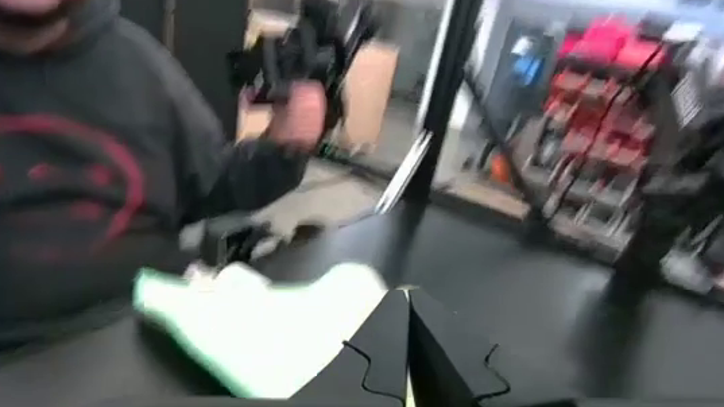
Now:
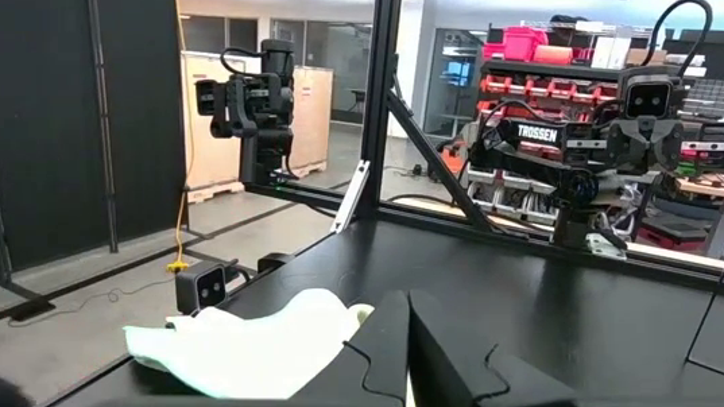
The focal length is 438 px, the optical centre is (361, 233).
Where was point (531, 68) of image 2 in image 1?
[612, 69]
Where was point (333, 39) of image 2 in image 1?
[402, 21]
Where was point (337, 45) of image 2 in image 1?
[405, 27]
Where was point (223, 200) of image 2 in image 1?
hidden
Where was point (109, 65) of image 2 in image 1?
[179, 12]
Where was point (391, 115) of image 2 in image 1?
[458, 96]
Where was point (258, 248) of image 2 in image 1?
[296, 219]
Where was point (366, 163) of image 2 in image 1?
[423, 142]
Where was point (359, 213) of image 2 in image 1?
[407, 194]
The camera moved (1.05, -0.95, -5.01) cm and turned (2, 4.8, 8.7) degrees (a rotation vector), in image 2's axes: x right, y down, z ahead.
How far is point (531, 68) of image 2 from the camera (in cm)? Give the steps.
Match in image 1: (612, 69)
Lens distortion: small
Corrected for the turn = (612, 69) rotated by (-2, -4.8, -8.7) degrees = (538, 61)
Parallax in x = 538 − 531 = 7 px, too small to triangulate
Depth by eye ≈ 195.0 cm
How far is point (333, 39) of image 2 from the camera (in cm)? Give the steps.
Match in image 1: (402, 21)
Lens distortion: small
Corrected for the turn = (402, 21) rotated by (-2, -4.8, -8.7) degrees = (334, 39)
Parallax in x = 334 − 333 = 1 px, too small to triangulate
Depth by eye ≈ 413.5 cm
